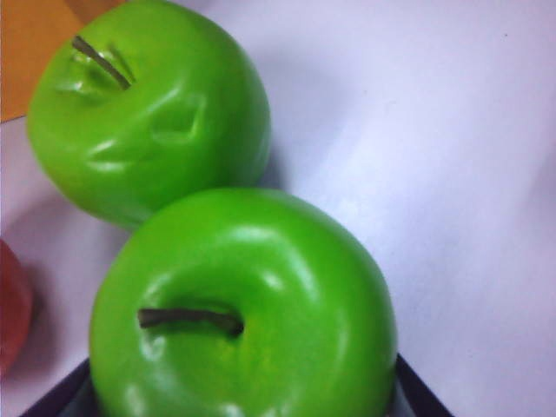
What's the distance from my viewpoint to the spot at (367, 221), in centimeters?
approximately 15.7cm
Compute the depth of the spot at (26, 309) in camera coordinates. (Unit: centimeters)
approximately 14.9cm
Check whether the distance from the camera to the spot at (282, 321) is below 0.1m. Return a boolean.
true
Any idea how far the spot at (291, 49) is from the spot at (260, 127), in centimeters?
approximately 7.8cm
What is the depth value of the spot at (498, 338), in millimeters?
approximately 135mm
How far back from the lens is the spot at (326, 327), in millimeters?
approximately 83mm
